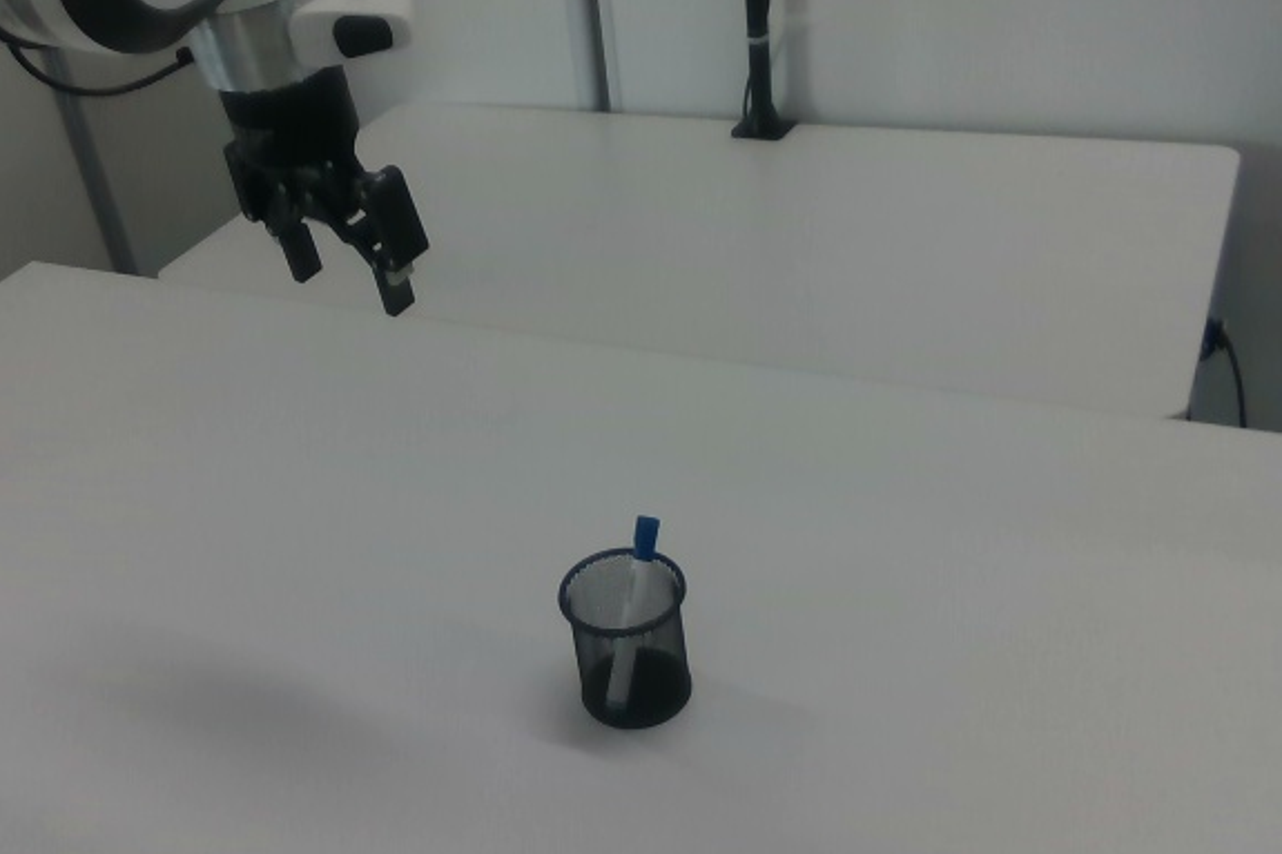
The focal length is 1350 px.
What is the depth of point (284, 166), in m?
0.810
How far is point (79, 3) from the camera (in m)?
0.651
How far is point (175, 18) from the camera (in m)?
0.679
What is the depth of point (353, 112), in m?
0.827
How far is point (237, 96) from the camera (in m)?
0.801
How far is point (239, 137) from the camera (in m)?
0.814
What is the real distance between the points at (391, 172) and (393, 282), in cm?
7.5
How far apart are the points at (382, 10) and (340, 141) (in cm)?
8.8
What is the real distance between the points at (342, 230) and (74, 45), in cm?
20.4
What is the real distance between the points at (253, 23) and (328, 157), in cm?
9.6
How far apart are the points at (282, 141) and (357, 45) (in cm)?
7.4
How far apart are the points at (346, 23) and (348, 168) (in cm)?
9.5
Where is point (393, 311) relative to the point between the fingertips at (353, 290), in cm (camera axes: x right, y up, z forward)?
3.2, -1.6, -3.6
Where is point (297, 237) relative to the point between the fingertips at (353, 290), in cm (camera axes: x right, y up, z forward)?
-3.9, 3.7, 0.6
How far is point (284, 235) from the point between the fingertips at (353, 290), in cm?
6.0
